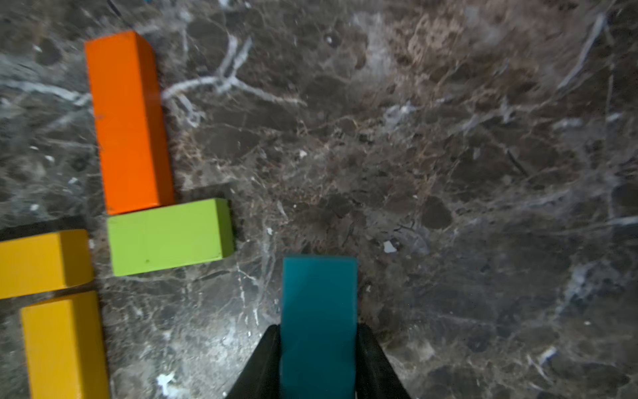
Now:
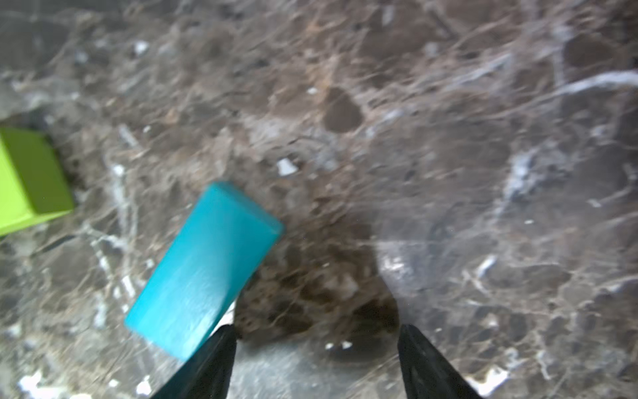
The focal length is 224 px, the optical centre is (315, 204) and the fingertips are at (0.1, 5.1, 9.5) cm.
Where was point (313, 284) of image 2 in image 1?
[398, 342]
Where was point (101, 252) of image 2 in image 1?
[243, 287]
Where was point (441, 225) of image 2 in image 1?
[509, 312]
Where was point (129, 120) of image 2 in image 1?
[285, 198]
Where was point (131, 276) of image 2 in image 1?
[259, 309]
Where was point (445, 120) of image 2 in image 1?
[516, 231]
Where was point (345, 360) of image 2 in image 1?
out of view
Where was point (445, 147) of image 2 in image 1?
[515, 251]
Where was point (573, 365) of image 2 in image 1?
out of view
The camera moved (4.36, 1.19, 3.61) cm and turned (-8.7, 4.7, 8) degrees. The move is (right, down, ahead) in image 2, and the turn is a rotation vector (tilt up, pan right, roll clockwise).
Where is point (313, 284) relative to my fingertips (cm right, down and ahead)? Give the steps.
Match in image 1: (398, 342)
Lens distortion: small
Without the rotation = (398, 342) rotated by (8.7, -4.7, -8) degrees = (387, 286)
Parallax in x = 387 - 313 = 74 px
Pixels from centre = 387 - 315 = 72 px
Depth = (focal length * move right - pixels from centre * move ahead) / parallax = (224 * 4.36 - 72 * 3.61) / 74 = (976.64 - 259.92) / 74 = 716.72 / 74 = 9.7 cm
Right of the camera ≈ -0.1 cm
Down from the camera ≈ 3.2 cm
From the fingertips = (right, down, depth) - fingertips = (-0.1, 3.2, 9.7) - (0.1, 5.1, 9.5) = (-0.2, -1.9, 0.2) cm
Would the fingertips close on that exact spot? maybe
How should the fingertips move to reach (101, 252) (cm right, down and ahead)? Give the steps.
Match in image 1: (243, 287)
Lens distortion: small
Without the rotation = (243, 287) rotated by (8.7, -4.7, -8) degrees = (236, 262)
Parallax in x = 236 - 101 = 135 px
Pixels from centre = 236 - 315 = -79 px
Depth = (focal length * move right - pixels from centre * move ahead) / parallax = (224 * 4.36 - (-79) * 3.61) / 135 = (976.64 - (-285.19)) / 135 = 1261.83 / 135 = 9.3 cm
Right of the camera = (x - centre x) * depth / focal length = (101 - 315) * 9.3 / 224 = -8.9 cm
Down from the camera = (y - centre y) * depth / focal length = (252 - 204) * 9.3 / 224 = 2.0 cm
From the fingertips = (right, down, depth) - fingertips = (-8.9, 2.0, 9.3) - (0.1, 5.1, 9.5) = (-9.0, -3.1, -0.2) cm
Would the fingertips close on that exact spot? no
